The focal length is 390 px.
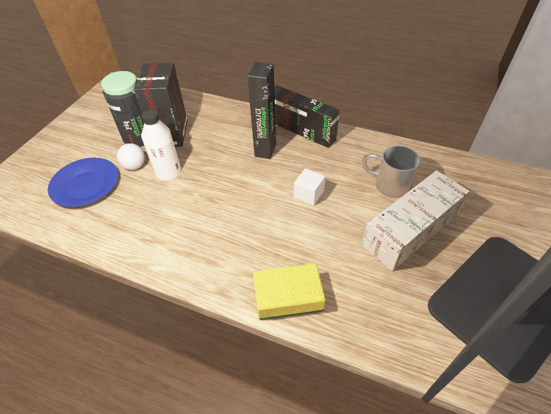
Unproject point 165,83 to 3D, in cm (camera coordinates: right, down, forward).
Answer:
(-22.4, -25.1, 79.9)

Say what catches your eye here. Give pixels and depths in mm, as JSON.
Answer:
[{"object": "box", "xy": [413, 219], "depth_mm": 669}, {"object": "sponge", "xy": [288, 291], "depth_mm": 619}, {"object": "jar", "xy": [124, 105], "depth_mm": 819}]

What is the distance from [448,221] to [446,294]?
16.2cm

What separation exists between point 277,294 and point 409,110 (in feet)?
5.98

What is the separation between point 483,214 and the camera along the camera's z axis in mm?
759

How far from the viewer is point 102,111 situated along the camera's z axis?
1.00 m

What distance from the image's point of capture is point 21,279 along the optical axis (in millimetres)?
1525

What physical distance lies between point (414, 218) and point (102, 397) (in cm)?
113.3

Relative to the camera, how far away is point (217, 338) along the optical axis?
53.35 inches

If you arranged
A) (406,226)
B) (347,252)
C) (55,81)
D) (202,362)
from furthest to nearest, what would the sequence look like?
(55,81) → (202,362) → (347,252) → (406,226)

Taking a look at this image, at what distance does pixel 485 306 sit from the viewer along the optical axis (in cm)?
62.7

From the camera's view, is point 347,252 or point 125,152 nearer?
point 347,252

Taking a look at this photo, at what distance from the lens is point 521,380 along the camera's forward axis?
1.820 ft

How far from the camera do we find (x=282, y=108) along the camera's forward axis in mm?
900

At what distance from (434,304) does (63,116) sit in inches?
37.49

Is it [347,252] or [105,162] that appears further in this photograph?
[105,162]

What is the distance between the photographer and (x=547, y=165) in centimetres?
173.5

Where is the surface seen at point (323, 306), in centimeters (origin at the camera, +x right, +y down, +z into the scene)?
(7.6, 15.7, 62.2)
